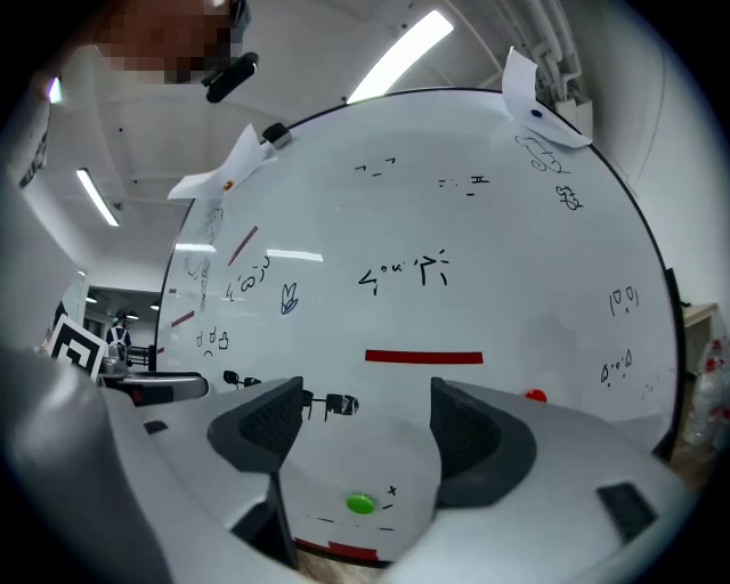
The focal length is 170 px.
- Which is farther out, point (371, 153) or point (479, 210)? Tell me briefly.
- Looks like point (371, 153).
- Need depth of point (210, 330) from the camera. Tell me briefly.
- Depth: 22.0 cm.
- Guess how far point (267, 201) is from the lens. Answer in a sentence.
- I'd say 26.0 cm.
- Pick the nearer of point (494, 366) and point (307, 222). Answer in a sentence.
- That's point (494, 366).
